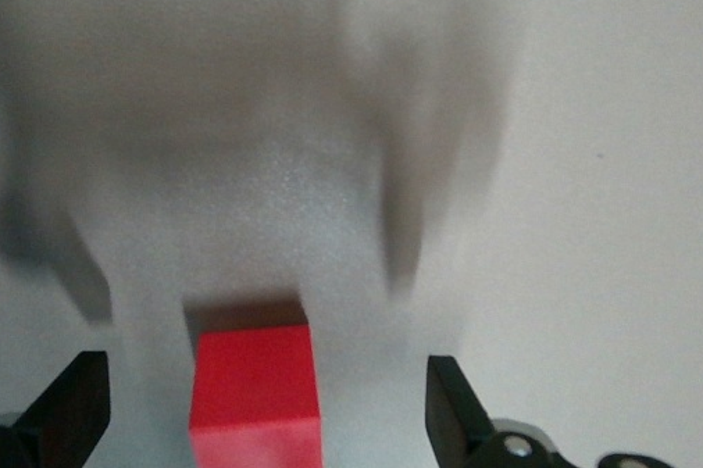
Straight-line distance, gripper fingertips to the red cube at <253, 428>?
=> About 3.4 centimeters from the red cube at <253, 428>.
